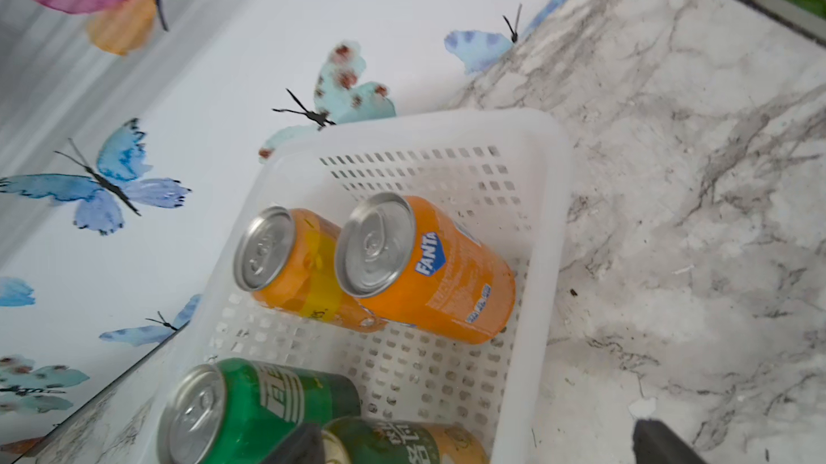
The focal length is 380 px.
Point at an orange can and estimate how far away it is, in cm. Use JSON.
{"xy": [419, 271], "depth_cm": 18.7}
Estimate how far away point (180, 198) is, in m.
0.389
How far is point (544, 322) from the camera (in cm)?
16.0
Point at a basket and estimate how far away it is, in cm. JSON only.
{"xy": [483, 163], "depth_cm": 23.7}
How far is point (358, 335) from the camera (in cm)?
33.9
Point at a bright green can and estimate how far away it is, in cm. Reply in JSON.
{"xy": [237, 404], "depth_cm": 21.5}
